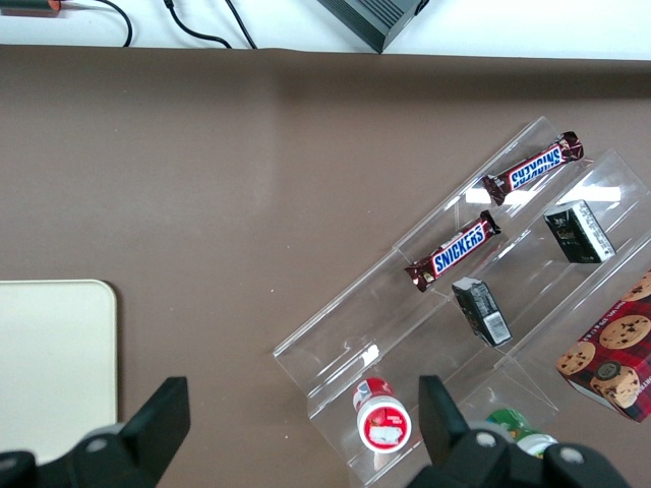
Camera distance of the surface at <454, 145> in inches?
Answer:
about 24.3 inches
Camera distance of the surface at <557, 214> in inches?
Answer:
about 18.5 inches
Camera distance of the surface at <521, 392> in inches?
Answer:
about 21.3 inches
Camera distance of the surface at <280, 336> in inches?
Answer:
about 23.5 inches
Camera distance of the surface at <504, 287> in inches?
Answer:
about 23.5 inches
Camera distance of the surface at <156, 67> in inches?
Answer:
about 23.6 inches
